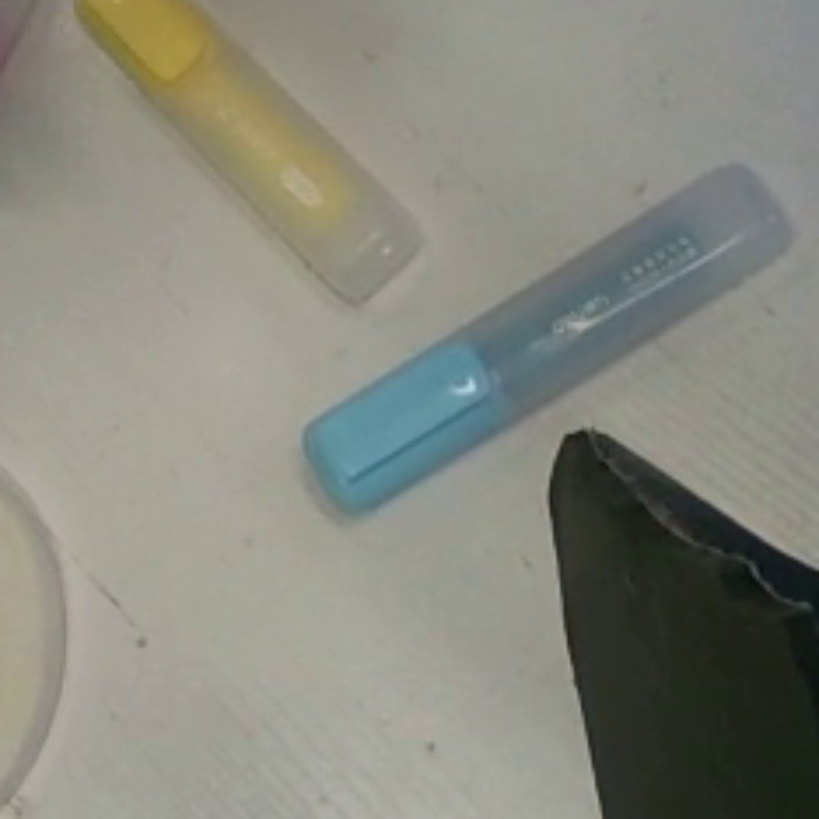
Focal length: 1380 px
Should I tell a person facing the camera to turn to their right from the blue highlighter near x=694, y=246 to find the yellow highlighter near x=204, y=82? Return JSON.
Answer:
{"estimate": "yes"}
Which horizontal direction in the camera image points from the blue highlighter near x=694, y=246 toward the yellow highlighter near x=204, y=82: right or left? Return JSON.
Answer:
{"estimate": "left"}
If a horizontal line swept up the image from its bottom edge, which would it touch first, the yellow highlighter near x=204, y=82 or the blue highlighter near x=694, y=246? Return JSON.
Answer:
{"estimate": "the blue highlighter"}
